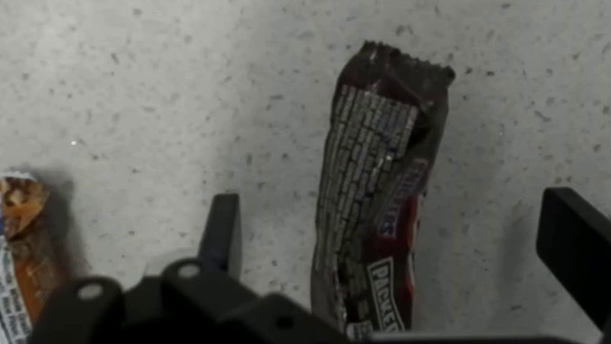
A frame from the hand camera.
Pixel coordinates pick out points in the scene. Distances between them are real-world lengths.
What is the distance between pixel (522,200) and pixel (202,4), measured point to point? I'd say 11.5 cm.
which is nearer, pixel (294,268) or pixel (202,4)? I'd say pixel (202,4).
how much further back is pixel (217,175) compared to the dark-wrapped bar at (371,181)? Pixel (217,175) sits 2.9 cm further back.
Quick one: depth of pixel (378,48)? About 14.8 cm from the camera.
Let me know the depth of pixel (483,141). The camera is 17.3 cm from pixel (483,141).
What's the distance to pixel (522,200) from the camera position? That's 18.1 cm.
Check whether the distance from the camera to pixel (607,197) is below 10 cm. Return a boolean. false
